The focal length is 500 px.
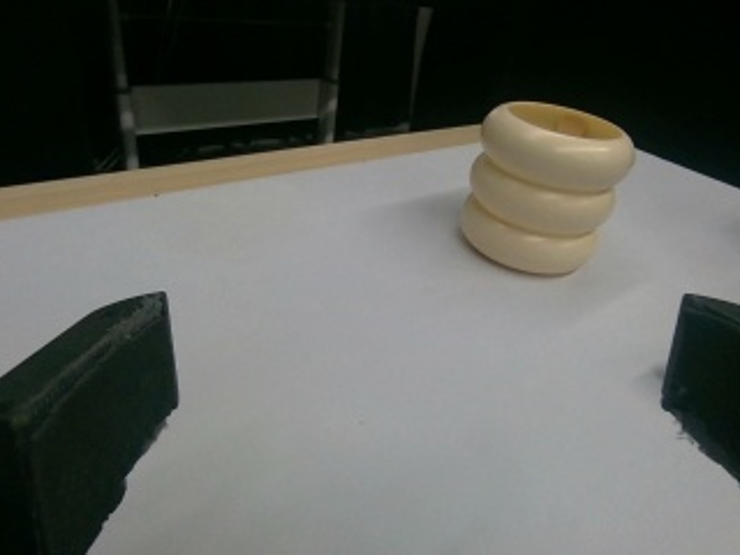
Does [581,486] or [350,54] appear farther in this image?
[350,54]

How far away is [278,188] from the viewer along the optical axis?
41.7cm

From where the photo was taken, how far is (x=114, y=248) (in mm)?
317

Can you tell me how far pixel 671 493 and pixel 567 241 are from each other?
0.557 ft

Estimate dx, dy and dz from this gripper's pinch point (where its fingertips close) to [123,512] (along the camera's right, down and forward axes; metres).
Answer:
(-0.101, 0.079, 0.070)

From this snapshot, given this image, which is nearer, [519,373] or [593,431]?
[593,431]

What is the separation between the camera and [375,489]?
0.675ft

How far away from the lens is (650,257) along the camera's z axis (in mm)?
412

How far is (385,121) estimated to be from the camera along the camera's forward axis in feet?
8.067

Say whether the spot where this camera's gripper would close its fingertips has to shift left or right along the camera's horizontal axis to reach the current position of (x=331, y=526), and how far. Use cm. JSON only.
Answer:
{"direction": "left", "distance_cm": 2.5}

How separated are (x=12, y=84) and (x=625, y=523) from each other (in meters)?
1.495

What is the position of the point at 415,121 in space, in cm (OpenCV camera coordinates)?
(16.5, -57.2, 183.7)

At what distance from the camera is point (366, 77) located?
7.410 feet

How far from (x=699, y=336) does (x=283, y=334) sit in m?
0.219

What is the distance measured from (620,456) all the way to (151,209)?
33.3 centimetres

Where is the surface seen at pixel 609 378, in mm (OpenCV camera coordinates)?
(136, 57, 282)

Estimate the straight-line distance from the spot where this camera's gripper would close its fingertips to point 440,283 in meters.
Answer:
0.225

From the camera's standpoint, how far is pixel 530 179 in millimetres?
318

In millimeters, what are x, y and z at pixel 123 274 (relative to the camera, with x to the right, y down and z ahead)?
(-146, -2, 298)

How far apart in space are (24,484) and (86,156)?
1.502 meters

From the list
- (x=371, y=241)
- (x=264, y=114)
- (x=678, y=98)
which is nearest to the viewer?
(x=371, y=241)

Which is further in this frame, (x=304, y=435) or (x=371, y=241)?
(x=371, y=241)

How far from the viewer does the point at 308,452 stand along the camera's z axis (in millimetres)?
216

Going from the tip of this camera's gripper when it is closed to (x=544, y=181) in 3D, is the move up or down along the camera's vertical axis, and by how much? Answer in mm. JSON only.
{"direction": "up", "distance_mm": 68}

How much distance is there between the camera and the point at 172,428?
8.47 inches

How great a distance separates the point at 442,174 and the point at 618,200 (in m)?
0.182

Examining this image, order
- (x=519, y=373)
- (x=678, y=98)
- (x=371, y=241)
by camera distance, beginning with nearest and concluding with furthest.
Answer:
1. (x=519, y=373)
2. (x=371, y=241)
3. (x=678, y=98)
